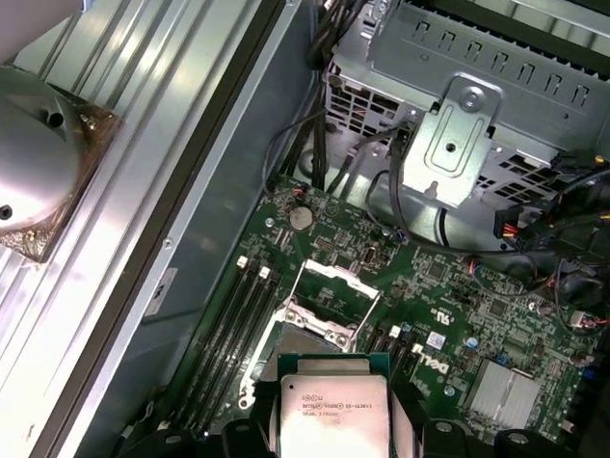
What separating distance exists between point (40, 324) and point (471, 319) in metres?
0.390

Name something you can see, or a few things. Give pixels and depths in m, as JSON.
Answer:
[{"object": "cpu", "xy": [334, 416], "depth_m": 0.142}]

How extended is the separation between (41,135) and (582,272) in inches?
17.80

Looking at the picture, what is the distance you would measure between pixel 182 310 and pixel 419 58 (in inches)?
9.51

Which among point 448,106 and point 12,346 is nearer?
point 448,106

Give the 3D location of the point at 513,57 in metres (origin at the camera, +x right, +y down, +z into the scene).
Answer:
(0.141, -0.116, 0.256)

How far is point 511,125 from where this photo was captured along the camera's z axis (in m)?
0.252

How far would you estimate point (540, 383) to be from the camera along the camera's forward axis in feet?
1.002

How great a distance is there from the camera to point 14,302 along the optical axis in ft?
1.176

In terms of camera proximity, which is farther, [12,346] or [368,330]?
[12,346]

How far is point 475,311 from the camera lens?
1.031ft

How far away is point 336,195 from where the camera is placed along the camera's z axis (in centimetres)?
34.9

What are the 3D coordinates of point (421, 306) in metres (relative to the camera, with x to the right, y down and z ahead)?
(0.098, 0.065, 0.318)

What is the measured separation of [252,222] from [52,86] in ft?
0.802

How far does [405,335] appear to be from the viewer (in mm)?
299

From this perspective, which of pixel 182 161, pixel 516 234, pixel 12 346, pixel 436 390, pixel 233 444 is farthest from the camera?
pixel 12 346

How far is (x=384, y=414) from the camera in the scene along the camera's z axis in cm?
14.1

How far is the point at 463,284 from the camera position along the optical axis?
319 mm
